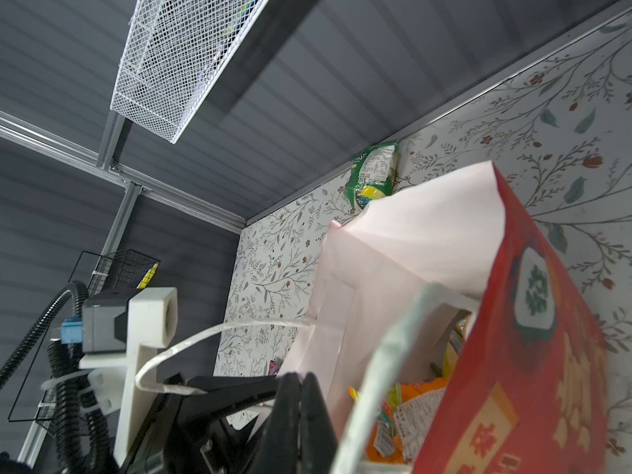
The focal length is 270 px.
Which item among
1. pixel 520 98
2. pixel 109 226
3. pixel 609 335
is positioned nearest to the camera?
pixel 609 335

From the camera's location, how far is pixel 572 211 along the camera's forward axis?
12.94 inches

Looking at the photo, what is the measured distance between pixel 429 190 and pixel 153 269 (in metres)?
0.711

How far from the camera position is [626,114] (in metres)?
0.319

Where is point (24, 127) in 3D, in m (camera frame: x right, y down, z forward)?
(-0.710, -0.248, 0.625)

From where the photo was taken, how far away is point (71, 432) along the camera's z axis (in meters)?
0.147

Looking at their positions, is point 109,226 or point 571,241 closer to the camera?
point 571,241

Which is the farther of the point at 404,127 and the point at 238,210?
the point at 238,210

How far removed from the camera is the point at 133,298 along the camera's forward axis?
15.2cm

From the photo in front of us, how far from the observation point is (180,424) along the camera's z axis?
15.7cm

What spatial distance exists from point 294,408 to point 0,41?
76.1 cm

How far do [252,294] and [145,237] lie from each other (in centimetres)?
36.3

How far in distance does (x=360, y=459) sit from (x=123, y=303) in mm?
148

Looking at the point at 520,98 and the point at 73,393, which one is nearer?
the point at 73,393

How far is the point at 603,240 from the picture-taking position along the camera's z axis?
11.91 inches

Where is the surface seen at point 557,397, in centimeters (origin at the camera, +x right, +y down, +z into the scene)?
(13.4, 8.3, 16.1)

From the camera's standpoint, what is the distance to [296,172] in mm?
736

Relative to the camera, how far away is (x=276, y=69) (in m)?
0.479

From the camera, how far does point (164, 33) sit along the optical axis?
0.341m

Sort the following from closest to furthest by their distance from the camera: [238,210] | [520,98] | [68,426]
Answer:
[68,426] < [520,98] < [238,210]

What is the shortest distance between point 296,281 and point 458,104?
475 millimetres

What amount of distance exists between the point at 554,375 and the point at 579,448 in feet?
0.253

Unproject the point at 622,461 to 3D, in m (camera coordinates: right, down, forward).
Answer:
(0.264, 0.181, 0.254)
